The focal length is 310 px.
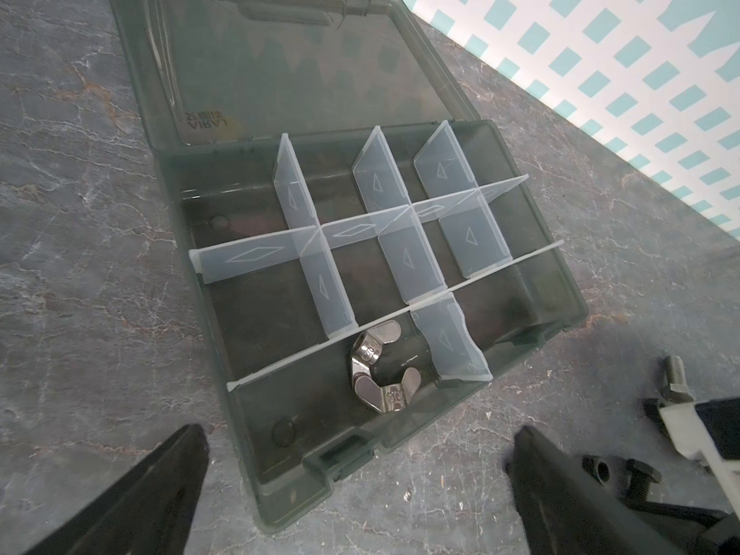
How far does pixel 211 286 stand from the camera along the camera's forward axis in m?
0.20

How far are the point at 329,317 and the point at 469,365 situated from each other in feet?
0.33

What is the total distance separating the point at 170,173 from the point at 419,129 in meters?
0.20

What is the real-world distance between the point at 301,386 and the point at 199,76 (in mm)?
242

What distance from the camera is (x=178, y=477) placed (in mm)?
86

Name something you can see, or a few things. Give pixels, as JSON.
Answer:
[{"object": "clear divider", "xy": [448, 336]}]

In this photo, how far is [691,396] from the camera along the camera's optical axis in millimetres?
361

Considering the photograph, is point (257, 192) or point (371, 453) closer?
point (371, 453)

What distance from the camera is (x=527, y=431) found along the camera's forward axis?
0.09 meters

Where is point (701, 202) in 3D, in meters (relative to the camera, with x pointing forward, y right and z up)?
(0.611, 0.623, 0.132)

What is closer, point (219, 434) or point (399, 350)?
point (219, 434)

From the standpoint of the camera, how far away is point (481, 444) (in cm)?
25.9

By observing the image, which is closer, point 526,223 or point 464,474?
point 464,474

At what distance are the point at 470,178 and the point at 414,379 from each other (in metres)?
0.16

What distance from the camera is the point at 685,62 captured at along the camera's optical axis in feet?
1.41

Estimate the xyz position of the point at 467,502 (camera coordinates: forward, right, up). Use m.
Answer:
(0.241, 0.072, -0.157)

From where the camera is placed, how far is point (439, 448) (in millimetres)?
243

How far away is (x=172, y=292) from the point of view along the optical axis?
0.20 metres
